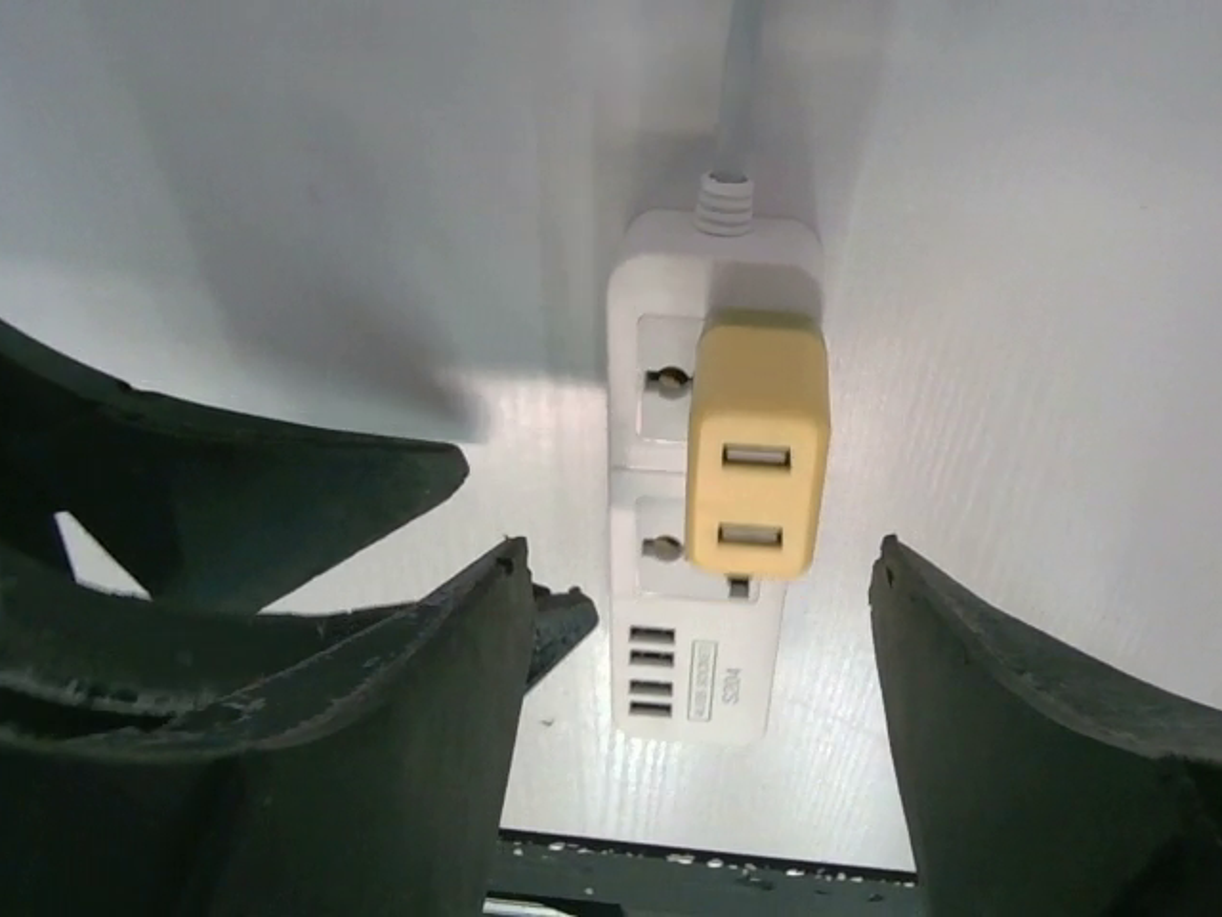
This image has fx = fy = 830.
Operator: Would the yellow plug need a longer hook than the white power strip to pull it in to the camera?
(A) no
(B) yes
Robot: (A) no
Operator: If you set aside whichever of the white power strip and the yellow plug is farther from the camera, is the white power strip what remains?
(A) yes
(B) no
Robot: (B) no
